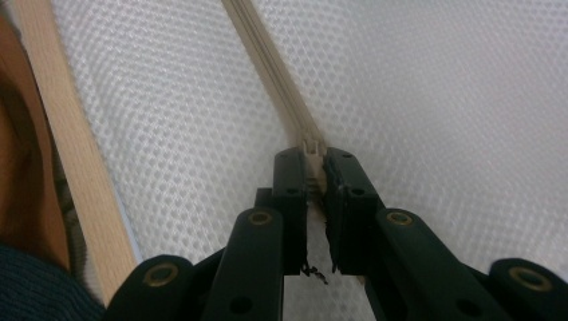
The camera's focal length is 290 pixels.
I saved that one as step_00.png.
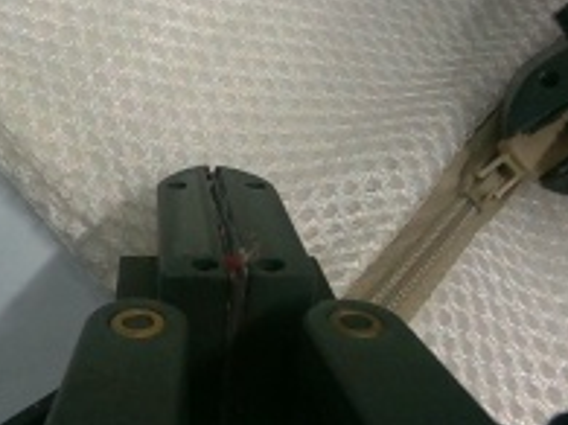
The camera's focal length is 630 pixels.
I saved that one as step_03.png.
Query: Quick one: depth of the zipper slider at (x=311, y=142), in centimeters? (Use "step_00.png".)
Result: Maybe 10.7 centimetres.
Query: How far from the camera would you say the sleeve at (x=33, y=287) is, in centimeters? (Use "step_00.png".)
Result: That's 15.9 centimetres.
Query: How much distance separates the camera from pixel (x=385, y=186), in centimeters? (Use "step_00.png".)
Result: Pixel (x=385, y=186) sits about 10.8 centimetres away.
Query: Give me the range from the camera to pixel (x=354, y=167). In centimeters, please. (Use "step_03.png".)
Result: The camera is 12.1 centimetres from pixel (x=354, y=167).
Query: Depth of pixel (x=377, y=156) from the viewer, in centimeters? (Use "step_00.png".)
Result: Around 11.0 centimetres.
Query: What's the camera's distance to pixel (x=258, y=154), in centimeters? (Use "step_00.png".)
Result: Around 10.5 centimetres.
